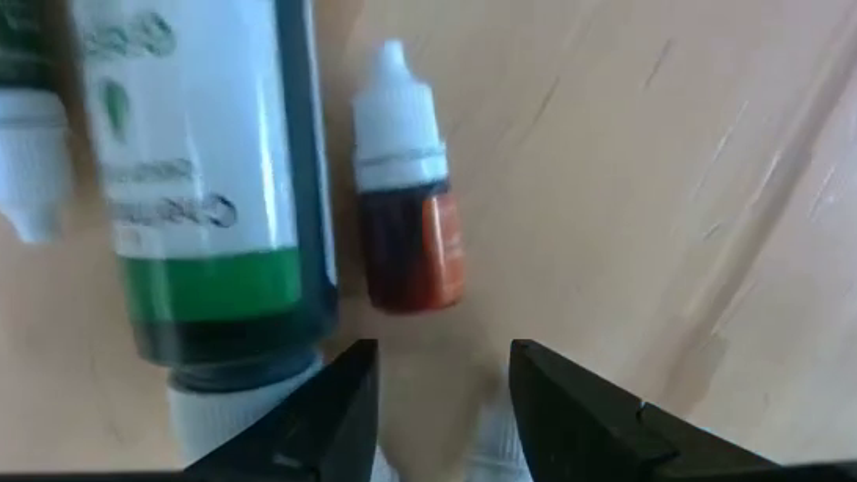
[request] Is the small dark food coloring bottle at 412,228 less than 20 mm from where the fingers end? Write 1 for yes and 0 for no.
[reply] 0
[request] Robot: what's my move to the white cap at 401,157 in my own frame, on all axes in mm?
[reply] left: 12, up: 45 and back: 5
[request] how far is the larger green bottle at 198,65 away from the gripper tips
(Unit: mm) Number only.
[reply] 74
